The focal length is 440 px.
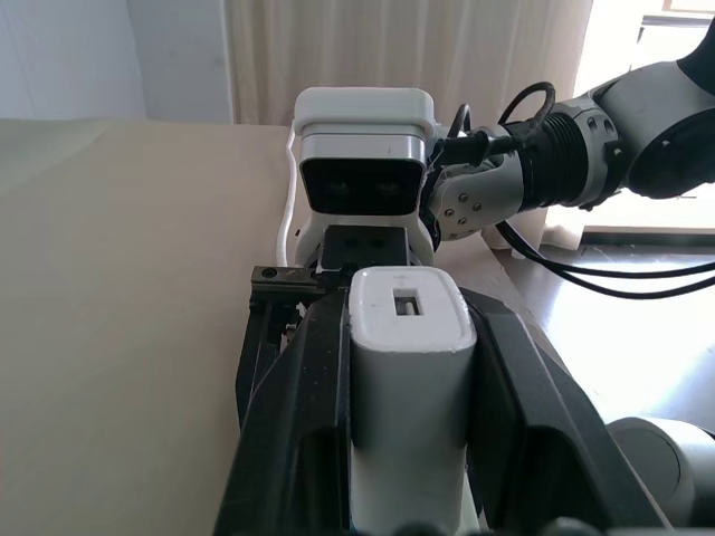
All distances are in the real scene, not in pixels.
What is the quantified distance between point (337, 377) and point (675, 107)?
27.9 cm

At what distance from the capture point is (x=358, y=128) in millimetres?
144

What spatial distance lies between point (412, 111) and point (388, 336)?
9.3cm

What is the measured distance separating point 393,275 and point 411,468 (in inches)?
1.47

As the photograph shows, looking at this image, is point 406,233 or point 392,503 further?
point 406,233

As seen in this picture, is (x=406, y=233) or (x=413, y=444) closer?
(x=413, y=444)

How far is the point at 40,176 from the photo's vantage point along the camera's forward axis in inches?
16.37

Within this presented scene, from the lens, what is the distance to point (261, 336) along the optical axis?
16.8 centimetres

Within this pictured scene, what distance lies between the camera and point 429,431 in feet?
0.250

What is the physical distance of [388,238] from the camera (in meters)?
0.186

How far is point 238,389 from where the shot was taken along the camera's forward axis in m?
0.157

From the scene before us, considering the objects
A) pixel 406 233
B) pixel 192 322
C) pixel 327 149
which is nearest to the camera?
pixel 327 149

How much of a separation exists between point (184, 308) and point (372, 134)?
6.03 inches

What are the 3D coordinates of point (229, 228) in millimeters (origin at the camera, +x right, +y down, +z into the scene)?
(-97, -32, 334)

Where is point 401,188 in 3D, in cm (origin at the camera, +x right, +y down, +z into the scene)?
(1.6, -3.0, 16.2)

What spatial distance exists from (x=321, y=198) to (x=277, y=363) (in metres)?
0.116

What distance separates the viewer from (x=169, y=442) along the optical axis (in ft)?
0.543

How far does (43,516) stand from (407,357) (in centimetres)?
14.6

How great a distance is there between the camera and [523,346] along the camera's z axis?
7.0cm

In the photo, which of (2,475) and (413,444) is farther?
(2,475)

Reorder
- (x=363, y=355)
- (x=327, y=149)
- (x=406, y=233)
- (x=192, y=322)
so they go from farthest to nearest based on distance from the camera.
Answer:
(x=192, y=322), (x=406, y=233), (x=327, y=149), (x=363, y=355)

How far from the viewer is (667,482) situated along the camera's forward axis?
0.286 m

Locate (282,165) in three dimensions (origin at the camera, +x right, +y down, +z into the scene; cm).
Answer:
(-8.2, -11.2, 47.4)
